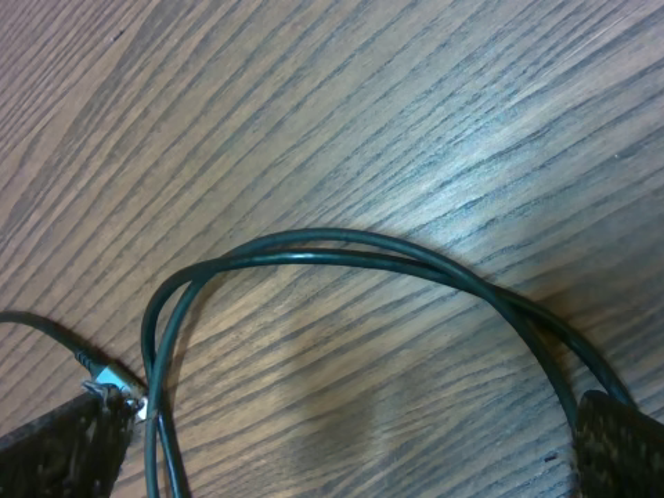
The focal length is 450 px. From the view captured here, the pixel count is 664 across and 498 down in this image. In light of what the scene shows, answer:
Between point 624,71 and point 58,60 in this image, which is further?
point 58,60

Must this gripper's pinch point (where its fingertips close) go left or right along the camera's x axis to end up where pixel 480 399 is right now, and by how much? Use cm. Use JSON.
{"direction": "right", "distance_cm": 4.1}

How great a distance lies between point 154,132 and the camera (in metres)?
0.185

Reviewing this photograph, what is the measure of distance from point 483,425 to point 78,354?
6.69 inches

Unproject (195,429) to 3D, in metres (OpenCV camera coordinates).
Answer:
(-0.053, 0.071, 0.179)

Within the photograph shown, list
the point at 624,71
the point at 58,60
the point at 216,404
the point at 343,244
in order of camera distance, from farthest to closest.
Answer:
the point at 58,60
the point at 216,404
the point at 343,244
the point at 624,71

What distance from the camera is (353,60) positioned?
0.496ft

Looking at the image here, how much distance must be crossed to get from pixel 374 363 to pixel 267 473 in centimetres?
6.1

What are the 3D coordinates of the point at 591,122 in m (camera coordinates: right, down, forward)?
(0.075, -0.036, 0.124)

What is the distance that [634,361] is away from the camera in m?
0.120

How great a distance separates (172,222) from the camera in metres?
0.182

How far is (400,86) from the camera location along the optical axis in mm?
145

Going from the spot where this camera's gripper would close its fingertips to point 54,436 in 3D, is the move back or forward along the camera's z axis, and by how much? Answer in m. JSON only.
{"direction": "back", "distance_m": 0.021}

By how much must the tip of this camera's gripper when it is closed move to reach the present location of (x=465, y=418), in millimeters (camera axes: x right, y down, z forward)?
(37, 19, 44)

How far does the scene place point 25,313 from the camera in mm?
216

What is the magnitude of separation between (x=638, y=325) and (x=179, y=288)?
15.8cm

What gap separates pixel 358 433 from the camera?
0.152 metres

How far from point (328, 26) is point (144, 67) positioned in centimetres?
8.2

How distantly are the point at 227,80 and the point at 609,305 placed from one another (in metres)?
0.150

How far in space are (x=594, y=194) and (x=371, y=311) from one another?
7.7 centimetres

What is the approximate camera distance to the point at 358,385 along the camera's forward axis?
0.152 meters

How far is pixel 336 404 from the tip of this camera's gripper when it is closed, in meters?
0.064

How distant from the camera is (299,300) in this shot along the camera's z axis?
160 mm

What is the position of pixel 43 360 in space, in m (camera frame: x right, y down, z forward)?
(-0.131, 0.051, 0.212)

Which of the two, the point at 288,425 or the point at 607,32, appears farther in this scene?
the point at 288,425

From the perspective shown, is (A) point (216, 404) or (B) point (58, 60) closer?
(A) point (216, 404)

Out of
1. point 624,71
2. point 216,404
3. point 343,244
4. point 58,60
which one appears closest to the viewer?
point 624,71
